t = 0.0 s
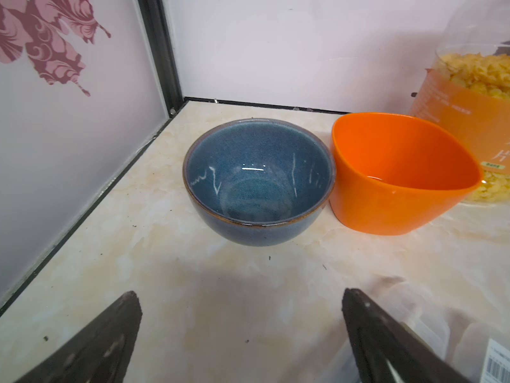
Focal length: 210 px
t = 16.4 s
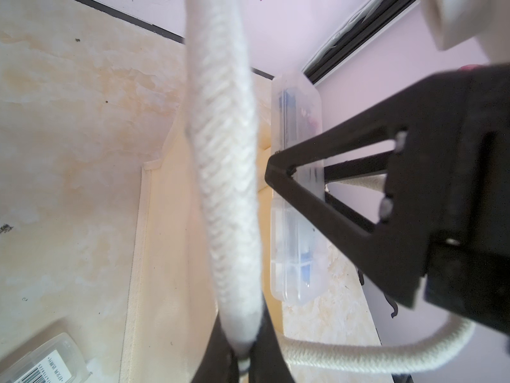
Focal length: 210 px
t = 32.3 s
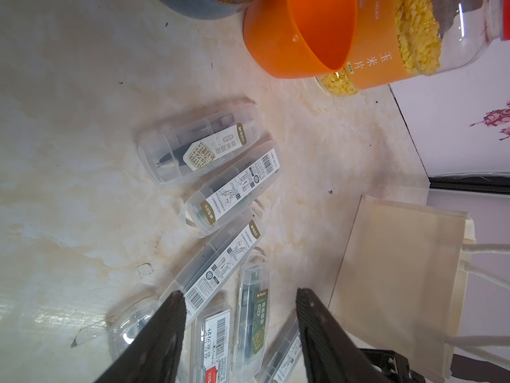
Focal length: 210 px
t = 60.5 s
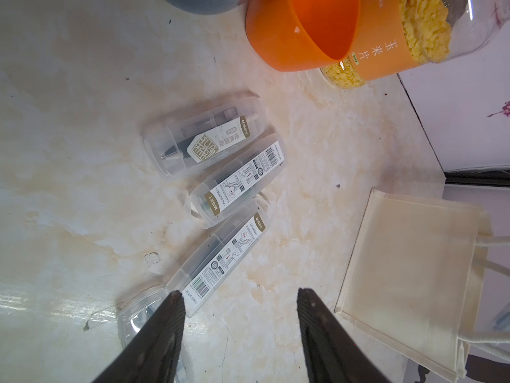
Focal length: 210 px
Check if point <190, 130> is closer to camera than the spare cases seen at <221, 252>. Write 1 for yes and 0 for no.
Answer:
1
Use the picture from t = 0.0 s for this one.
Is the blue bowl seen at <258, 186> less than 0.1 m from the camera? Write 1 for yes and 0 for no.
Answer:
0
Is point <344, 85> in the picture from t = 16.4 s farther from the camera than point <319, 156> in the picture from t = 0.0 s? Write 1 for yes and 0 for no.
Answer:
1
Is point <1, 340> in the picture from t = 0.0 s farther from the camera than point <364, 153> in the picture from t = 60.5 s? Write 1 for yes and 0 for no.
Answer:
0
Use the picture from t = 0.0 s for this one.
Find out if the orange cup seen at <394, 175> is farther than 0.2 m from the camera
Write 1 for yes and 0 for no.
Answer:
1
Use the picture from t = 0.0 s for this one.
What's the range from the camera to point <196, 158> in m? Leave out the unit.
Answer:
0.203
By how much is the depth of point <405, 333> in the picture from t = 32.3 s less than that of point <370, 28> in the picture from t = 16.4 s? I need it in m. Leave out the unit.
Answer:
0.201
